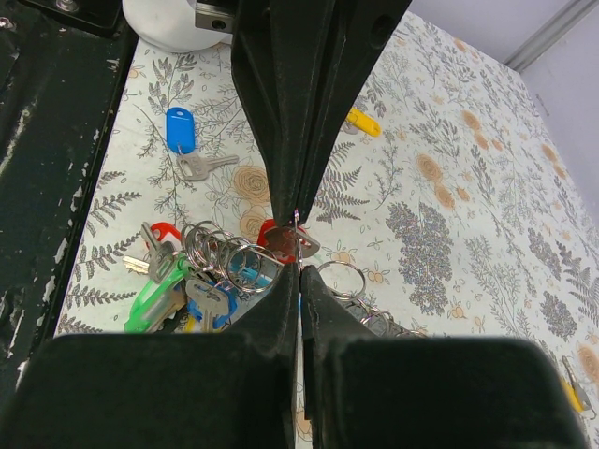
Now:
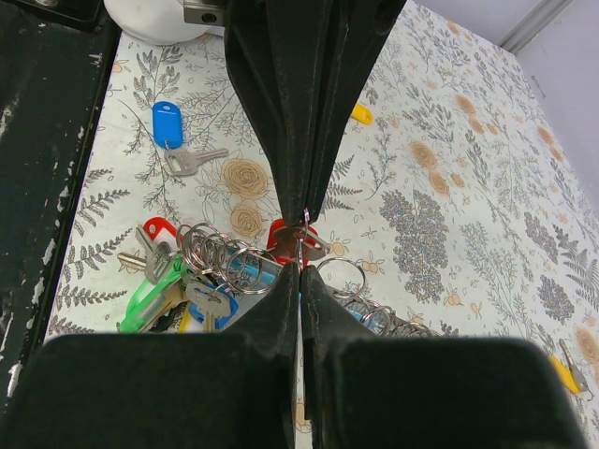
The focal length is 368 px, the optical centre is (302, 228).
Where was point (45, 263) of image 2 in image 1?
[57, 261]
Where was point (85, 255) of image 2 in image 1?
[96, 255]
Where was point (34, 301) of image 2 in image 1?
[44, 299]
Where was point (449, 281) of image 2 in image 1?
[453, 293]
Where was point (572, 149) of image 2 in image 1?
[575, 167]
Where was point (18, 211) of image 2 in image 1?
[32, 210]
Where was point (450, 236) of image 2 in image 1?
[455, 249]
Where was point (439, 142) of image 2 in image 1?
[445, 156]
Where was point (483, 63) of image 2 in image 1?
[489, 80]
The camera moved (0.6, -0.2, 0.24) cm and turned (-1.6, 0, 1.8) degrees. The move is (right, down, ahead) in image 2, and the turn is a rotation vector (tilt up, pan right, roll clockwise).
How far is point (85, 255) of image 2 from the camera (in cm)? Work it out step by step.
In image 1: (96, 255)
Lens distortion: small
Without the rotation = (96, 255) rotated by (1.6, 0, -1.8) degrees = (97, 251)
Shift in x = 97 − 85 = 12 px
Pixels from centre = 97 − 302 = -205 px
Depth = (focal length × move right − pixels from centre × move ahead) ÷ shift = (368 × 0.6 − (-205) × 0.24) ÷ 12 = (220.8 − (-49.2)) ÷ 12 = 270 ÷ 12 = 22.5 cm
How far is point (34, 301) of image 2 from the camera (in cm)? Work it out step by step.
In image 1: (44, 299)
Lens distortion: small
Without the rotation = (44, 299) rotated by (1.6, 0, -1.8) degrees = (48, 296)
Shift in x = 48 − 34 = 14 px
Pixels from centre = 48 − 302 = -254 px
Depth = (focal length × move right − pixels from centre × move ahead) ÷ shift = (368 × 0.6 − (-254) × 0.24) ÷ 14 = (220.8 − (-60.96)) ÷ 14 = 281.76 ÷ 14 = 20.1 cm
